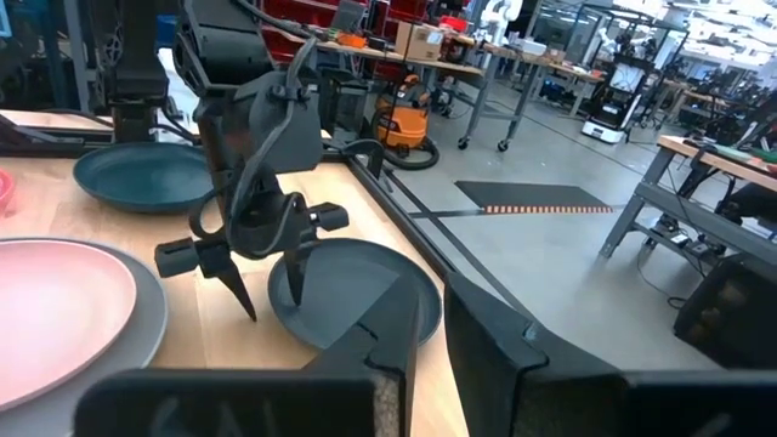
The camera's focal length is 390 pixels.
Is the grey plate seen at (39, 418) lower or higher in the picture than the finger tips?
lower
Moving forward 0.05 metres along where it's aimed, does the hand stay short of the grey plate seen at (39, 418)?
yes
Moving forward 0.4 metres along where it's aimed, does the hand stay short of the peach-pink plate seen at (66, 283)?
no
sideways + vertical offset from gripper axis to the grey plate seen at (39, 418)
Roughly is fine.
0.25 metres left, 0.16 metres down
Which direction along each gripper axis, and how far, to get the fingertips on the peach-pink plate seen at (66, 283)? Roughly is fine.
0.32 metres left, 0.13 metres down, 0.23 metres forward
